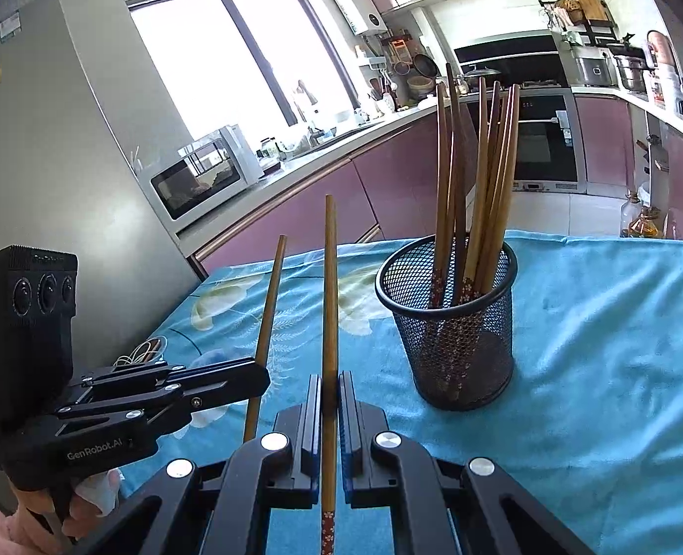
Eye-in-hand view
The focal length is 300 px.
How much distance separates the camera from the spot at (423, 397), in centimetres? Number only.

21.3

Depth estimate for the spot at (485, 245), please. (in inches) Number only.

7.0

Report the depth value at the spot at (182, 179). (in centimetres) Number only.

87.2

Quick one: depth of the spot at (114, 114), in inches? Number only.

35.4

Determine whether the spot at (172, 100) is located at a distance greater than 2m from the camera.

no

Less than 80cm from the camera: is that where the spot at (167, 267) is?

yes

